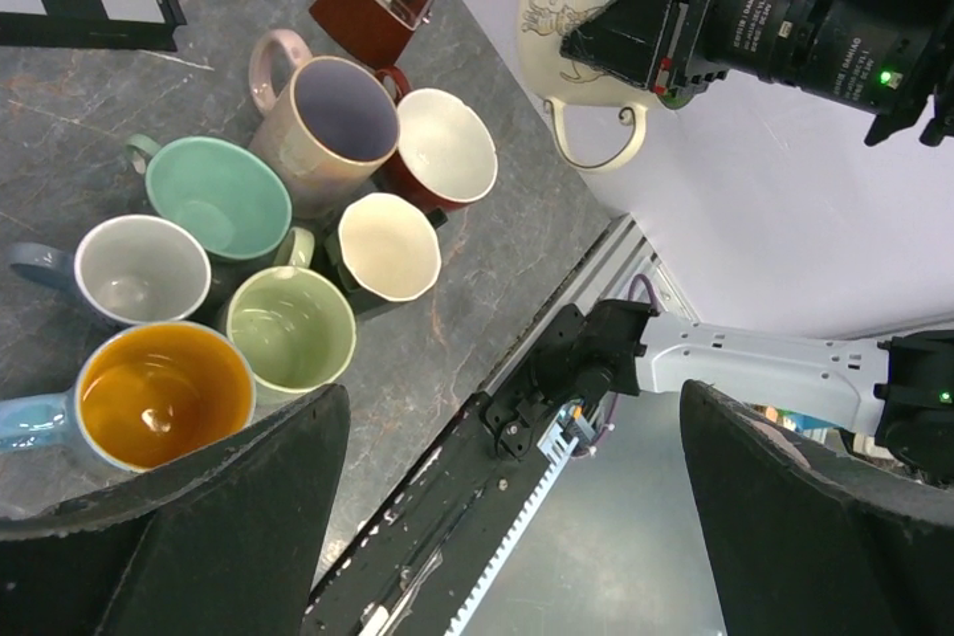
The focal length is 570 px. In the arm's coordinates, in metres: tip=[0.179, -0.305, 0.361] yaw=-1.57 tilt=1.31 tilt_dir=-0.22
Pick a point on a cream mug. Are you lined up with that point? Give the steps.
Cream mug: pixel (333, 93)
Going straight down, the gripper lands at: (204, 477)
Gap right in the picture ≈ 0.024 m
Gap up in the picture ≈ 0.282 m
Picture right, in the arm's axes = (cos(yaw), sin(yaw)) = (cos(-1.57), sin(-1.57)) = (0.001, -1.000)
Picture up, in the arm's axes = (-sin(yaw), cos(yaw)) = (1.000, 0.001)
Move = gap right * picture right + gap up * picture up = 0.024 * (0.001, -1.000) + 0.282 * (1.000, 0.001) = (0.282, -0.024) m
Target = tip + move = (0.179, -0.305) + (0.282, -0.024) = (0.461, -0.329) m
Length of the move = sqrt(0.282^2 + (-0.024)^2) = 0.283 m
Lined up (within 0.02 m)? 0.283 >= 0.02, so no
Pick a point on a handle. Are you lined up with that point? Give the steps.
Handle: pixel (281, 39)
Going straight down, the gripper lands at: (204, 477)
Gap right in the picture ≈ -0.020 m (measured in the arm's xy plane; from this camera angle, the point appears right of the landing spot)
Gap up in the picture ≈ 0.306 m
Picture right, in the arm's axes = (cos(yaw), sin(yaw)) = (cos(-1.57), sin(-1.57)) = (0.001, -1.000)
Picture up, in the arm's axes = (-sin(yaw), cos(yaw)) = (1.000, 0.001)
Move = gap right * picture right + gap up * picture up = -0.020 * (0.001, -1.000) + 0.306 * (1.000, 0.001) = (0.306, 0.020) m
Target = tip + move = (0.179, -0.305) + (0.306, 0.020) = (0.485, -0.285) m
Length of the move = sqrt(0.306^2 + 0.020^2) = 0.307 m
Lined up (within 0.02 m)? 0.307 >= 0.02, so no
